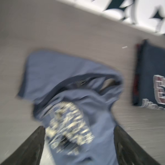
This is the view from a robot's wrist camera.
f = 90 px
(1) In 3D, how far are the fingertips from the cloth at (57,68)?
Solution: 22.9 centimeters
